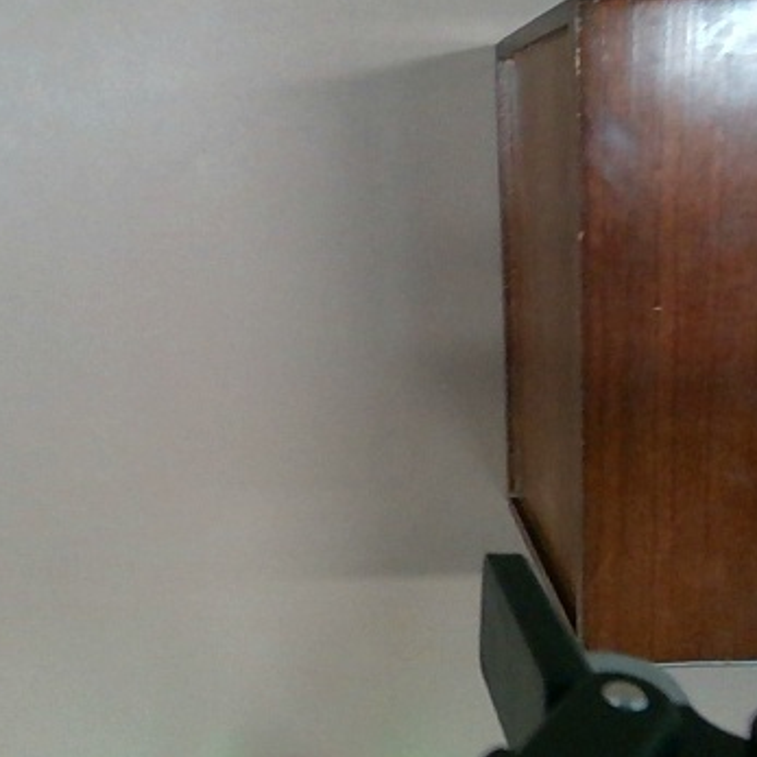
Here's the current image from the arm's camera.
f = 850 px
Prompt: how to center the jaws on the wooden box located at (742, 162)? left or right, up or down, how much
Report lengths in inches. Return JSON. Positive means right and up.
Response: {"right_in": 8.9, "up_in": 3.8}

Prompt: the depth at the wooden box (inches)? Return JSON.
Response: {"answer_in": 15.7}

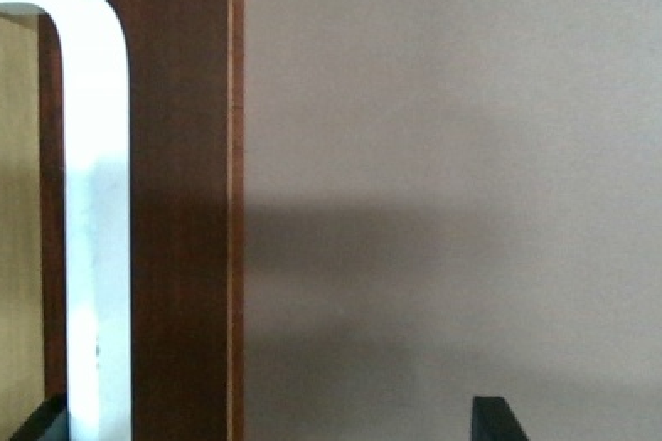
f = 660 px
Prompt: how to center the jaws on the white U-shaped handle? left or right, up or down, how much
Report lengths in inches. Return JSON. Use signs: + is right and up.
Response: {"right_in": -1.5, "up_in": 3.8}

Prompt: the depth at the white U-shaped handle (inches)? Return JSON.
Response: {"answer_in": 5.3}

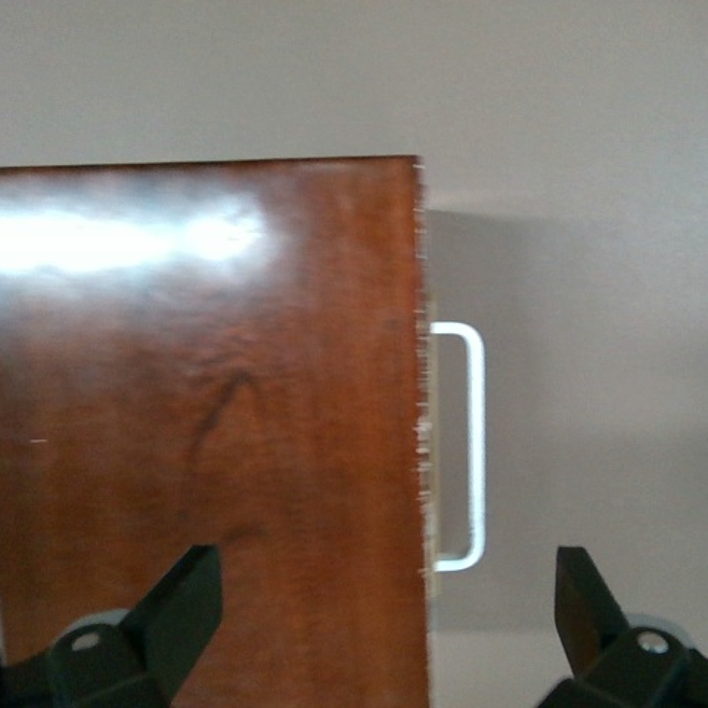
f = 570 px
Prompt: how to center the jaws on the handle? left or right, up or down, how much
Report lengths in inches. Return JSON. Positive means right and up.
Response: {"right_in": 1.4, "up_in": 2.5}

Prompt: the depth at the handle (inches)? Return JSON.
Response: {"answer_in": 14.5}

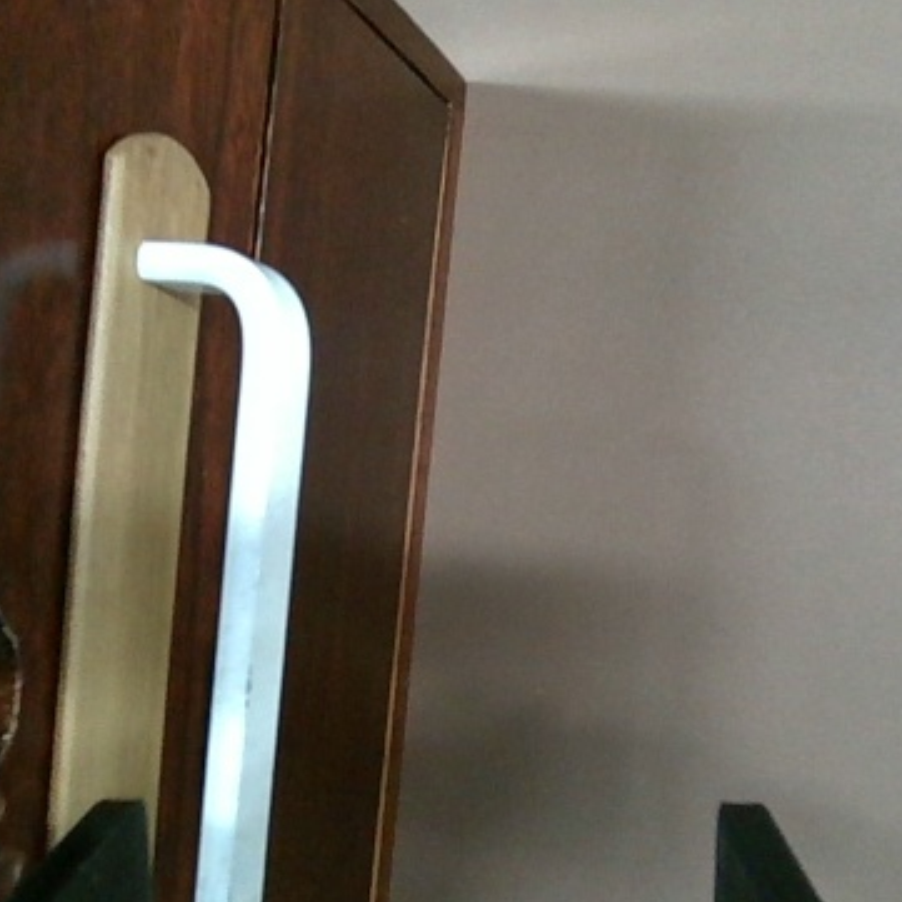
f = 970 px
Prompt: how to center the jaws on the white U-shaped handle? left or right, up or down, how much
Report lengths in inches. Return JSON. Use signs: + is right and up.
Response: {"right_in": -1.1, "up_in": 3.4}

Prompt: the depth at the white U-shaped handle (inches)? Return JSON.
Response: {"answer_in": 6.8}

